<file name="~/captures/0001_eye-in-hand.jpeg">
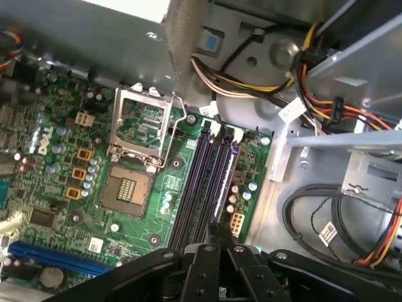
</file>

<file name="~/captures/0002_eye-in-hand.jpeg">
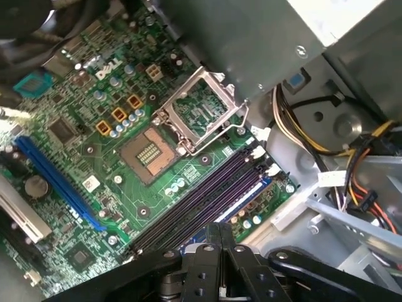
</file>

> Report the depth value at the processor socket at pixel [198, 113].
23.0 cm.
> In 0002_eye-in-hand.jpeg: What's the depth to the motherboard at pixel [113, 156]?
22.7 cm.
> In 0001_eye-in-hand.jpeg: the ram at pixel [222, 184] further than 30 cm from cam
No.
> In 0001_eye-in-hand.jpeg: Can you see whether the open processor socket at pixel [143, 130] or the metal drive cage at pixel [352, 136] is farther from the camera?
The open processor socket.
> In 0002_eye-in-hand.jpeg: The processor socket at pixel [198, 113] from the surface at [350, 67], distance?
14.8 cm.
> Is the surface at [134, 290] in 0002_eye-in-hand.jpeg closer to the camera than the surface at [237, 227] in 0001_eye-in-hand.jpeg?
Yes.
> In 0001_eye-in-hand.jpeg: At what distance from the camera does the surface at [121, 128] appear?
22.6 cm.
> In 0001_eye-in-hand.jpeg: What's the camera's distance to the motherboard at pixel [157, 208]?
23.1 cm.
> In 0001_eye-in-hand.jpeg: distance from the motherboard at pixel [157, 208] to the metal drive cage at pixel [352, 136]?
16.7 cm.
